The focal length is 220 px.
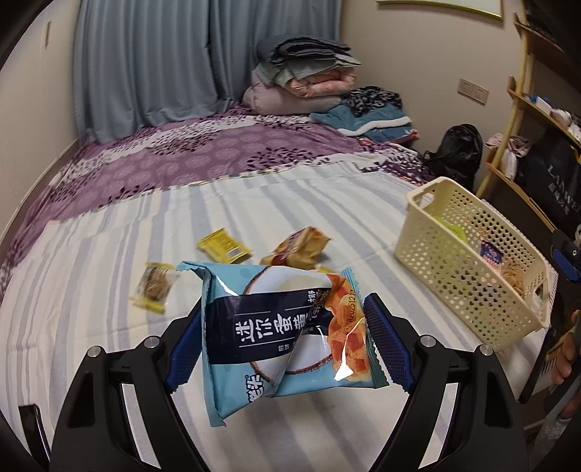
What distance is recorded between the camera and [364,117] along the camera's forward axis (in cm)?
105.7

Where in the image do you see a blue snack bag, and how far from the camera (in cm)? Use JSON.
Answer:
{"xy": [254, 327], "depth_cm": 8.9}

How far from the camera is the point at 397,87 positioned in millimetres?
1024

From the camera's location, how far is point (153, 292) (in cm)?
24.1

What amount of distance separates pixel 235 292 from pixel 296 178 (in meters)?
0.599

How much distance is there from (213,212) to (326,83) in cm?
116.2

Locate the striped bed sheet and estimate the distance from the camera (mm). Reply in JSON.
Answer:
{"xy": [109, 291], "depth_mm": 252}

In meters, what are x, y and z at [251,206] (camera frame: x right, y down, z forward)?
(-0.071, -0.061, 0.427)

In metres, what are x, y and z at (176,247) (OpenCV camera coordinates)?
(-0.182, 0.014, 0.332)

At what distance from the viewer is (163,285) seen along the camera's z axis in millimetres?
254

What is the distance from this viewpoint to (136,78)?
2.731 ft

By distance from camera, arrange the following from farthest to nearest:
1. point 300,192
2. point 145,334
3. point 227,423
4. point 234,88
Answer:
1. point 234,88
2. point 300,192
3. point 145,334
4. point 227,423

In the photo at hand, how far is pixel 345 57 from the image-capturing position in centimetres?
97.5

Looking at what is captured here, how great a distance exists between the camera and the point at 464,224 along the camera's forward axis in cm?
33.5

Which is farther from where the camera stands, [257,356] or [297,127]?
[297,127]

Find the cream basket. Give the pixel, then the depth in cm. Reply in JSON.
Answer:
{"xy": [454, 291], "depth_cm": 24.0}

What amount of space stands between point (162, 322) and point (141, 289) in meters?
0.052

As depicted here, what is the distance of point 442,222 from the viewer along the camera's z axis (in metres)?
0.339

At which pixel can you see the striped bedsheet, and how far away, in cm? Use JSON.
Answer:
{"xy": [254, 211], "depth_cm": 41.4}

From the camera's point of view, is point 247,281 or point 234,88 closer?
point 247,281

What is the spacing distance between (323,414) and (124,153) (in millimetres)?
1183
